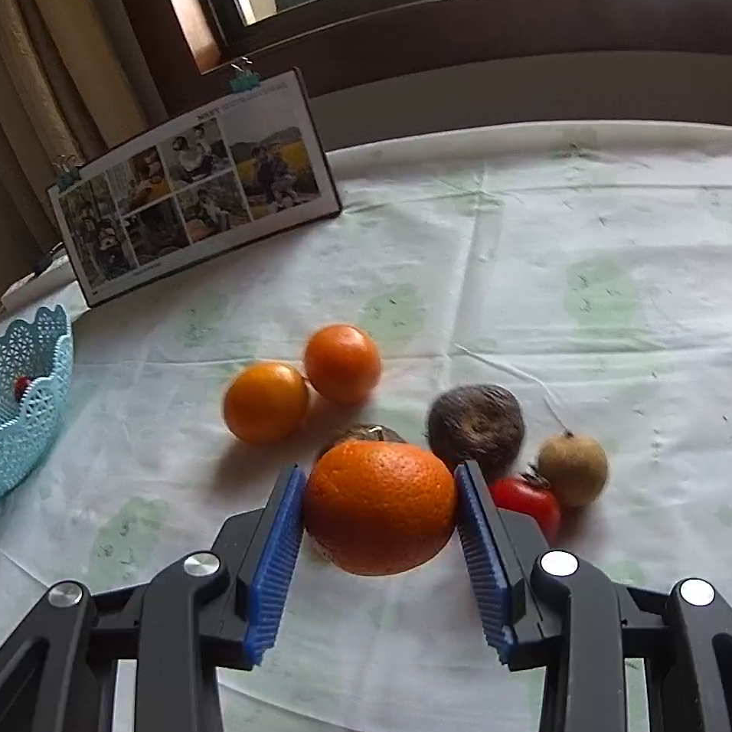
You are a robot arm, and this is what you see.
Input: How wide is the larger orange at pixel <377, 504> where the fingers would close on it?
a) 0.9 centimetres b) 7.1 centimetres c) 3.6 centimetres d) 1.8 centimetres
Output: c)
Input: What is the direct line distance between the larger orange at pixel <377, 504> and the small brown fruit at pixel <569, 462>?
a) 21.8 centimetres b) 8.0 centimetres c) 13.2 centimetres d) 35.8 centimetres
Output: b)
Input: Nearer to camera: the larger orange at pixel <377, 504>, or the red tomato at pixel <518, 493>?
a) the red tomato b) the larger orange
Output: b)
